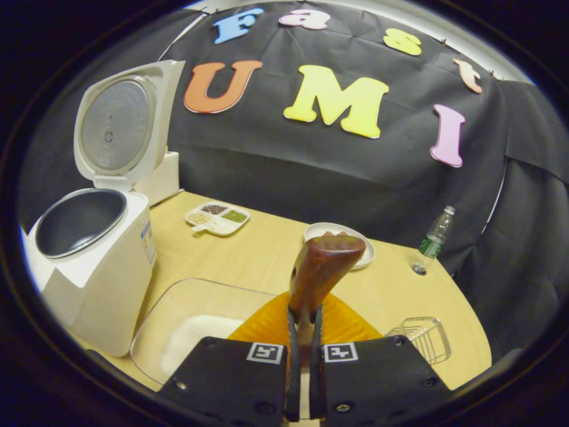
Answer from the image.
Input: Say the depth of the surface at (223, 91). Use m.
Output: The depth is 0.592 metres.
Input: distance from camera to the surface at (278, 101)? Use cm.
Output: The surface at (278, 101) sits about 59.7 centimetres away.
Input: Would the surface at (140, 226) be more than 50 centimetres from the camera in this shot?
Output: No.
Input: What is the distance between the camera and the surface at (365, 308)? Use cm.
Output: That's 29.9 centimetres.
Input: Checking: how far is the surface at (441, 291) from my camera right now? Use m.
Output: 0.339 metres.
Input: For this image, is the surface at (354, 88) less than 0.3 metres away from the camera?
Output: No.
